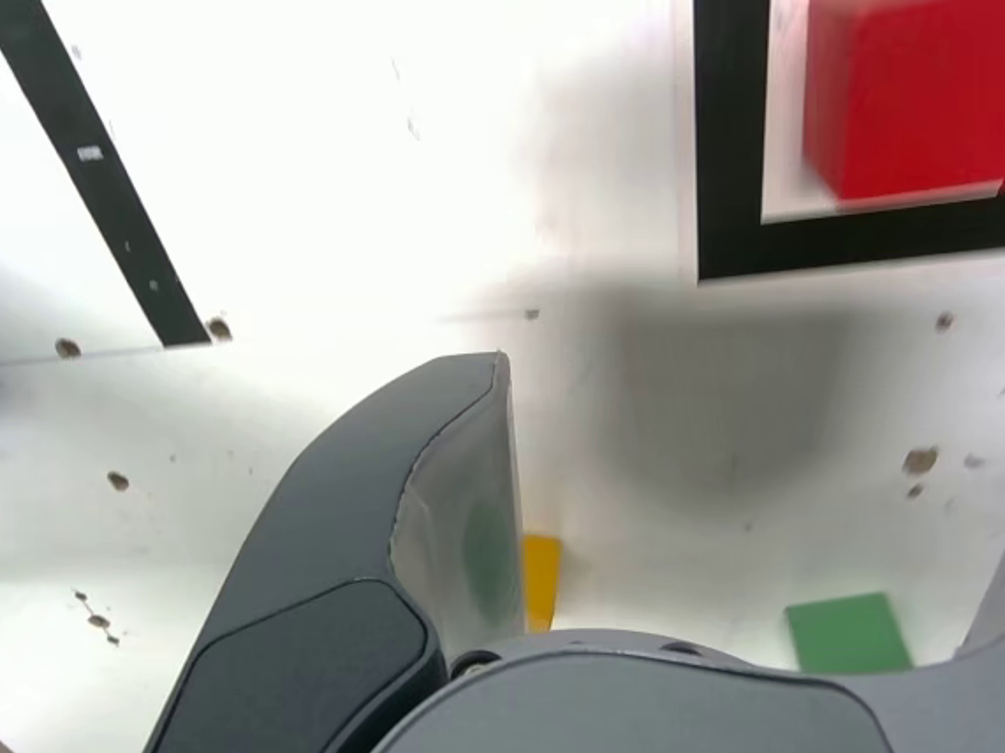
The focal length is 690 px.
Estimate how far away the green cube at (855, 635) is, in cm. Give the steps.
Physical size ≈ 4.1 cm
Opposite edges: (796, 645), (900, 629)
Apparent size = √((900 − 796)² + (645 − 629)²) = 105 px
Depth = focal length × physical size / apparent size = 690 × 4.1 / 105 = 26.9 cm
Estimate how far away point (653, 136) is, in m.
0.187
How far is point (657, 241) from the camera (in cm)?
20.5
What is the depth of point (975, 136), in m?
0.140
